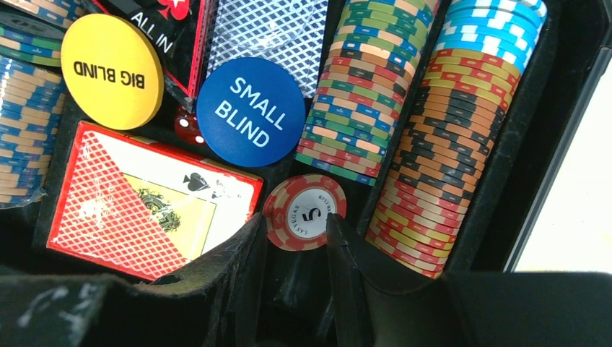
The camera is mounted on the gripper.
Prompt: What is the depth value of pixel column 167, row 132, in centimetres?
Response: 15.4 cm

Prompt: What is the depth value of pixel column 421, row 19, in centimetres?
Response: 12.5 cm

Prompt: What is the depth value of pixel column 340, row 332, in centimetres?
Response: 10.1 cm

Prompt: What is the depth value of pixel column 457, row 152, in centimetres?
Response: 13.0 cm

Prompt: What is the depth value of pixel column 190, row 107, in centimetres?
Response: 13.7 cm

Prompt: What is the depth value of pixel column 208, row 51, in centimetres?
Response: 13.4 cm

